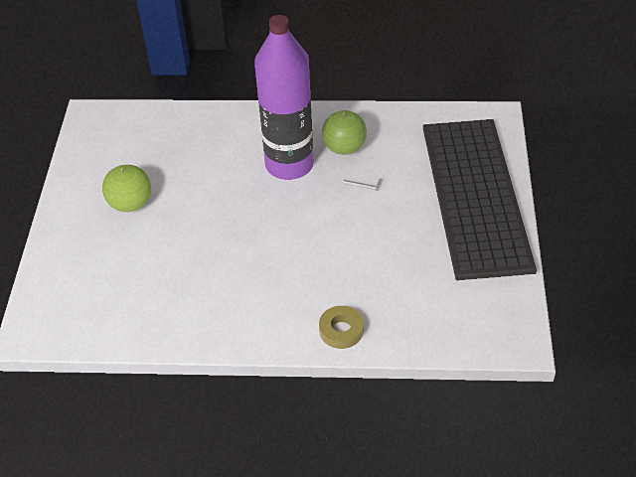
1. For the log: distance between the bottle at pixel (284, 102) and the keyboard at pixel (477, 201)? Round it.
0.4 m
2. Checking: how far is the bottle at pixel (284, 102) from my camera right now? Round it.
1.6 m
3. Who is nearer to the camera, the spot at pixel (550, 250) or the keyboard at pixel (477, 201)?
the keyboard at pixel (477, 201)
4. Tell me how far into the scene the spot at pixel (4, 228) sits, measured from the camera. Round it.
2.8 m
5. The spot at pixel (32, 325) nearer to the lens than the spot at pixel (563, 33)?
yes
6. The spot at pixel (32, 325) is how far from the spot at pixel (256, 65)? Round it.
0.5 m
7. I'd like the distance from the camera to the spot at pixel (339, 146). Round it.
1.8 m
